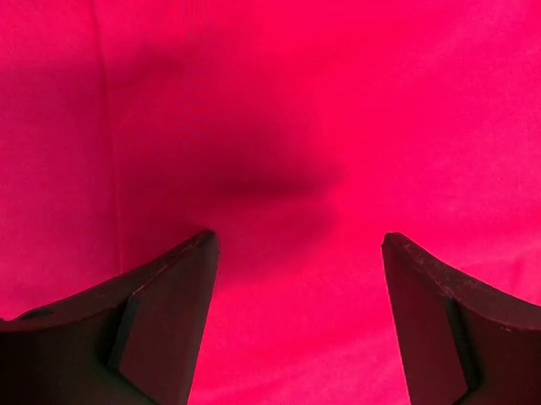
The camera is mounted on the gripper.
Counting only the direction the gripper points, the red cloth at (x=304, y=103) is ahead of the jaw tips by 2.7 centimeters.
